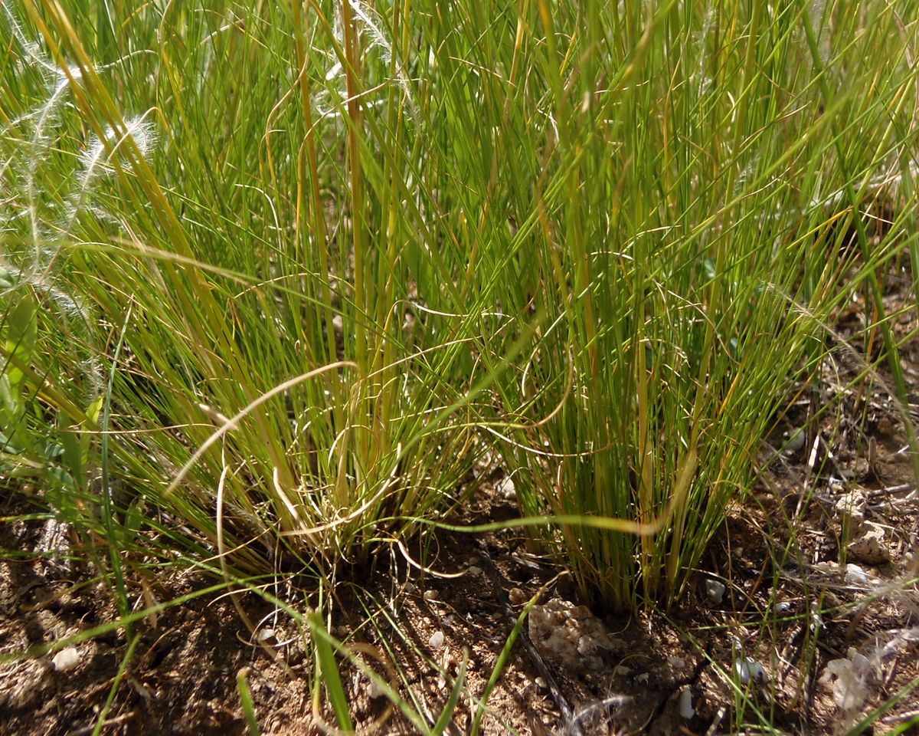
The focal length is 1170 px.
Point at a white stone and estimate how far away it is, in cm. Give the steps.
Location: (847, 679)
Endpoints: (842, 709), (853, 647)
Apparent span = sqrt((853 - 842)^2 + (709 - 647)^2) = 63 px
Physical span ≈ 2.0 cm
Distance from the camera = focal length * physical span / apparent span = 1170 * 2.0 / 63 = 37.1 cm
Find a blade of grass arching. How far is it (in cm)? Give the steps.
Location: (107, 480)
Endpoints: (127, 312), (129, 632)
Apparent span = sqrt((129 - 127)^2 + (632 - 312)^2) = 320 px
Physical span ≈ 9.3 cm
Distance from the camera = focal length * physical span / apparent span = 1170 * 9.3 / 320 = 34.0 cm
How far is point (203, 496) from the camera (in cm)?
41.2
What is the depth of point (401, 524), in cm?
43.1
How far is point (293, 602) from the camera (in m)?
0.405
